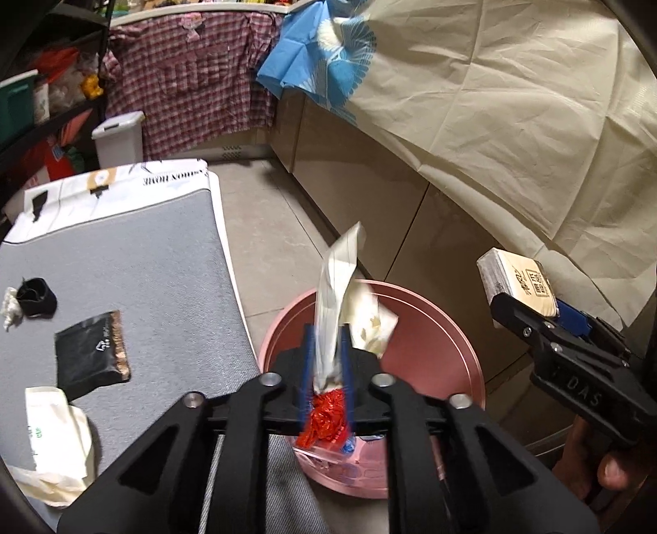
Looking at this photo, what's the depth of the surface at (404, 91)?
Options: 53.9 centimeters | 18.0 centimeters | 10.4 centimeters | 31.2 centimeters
31.2 centimeters
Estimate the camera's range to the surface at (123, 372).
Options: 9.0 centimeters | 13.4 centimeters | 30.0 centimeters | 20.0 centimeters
13.4 centimeters
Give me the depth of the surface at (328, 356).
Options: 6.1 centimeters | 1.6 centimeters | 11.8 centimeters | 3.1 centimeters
11.8 centimeters
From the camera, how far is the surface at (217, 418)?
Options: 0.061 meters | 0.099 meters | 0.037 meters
0.061 meters
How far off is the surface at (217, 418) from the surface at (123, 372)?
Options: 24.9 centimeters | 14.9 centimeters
14.9 centimeters
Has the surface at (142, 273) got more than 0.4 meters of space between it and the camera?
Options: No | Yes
No
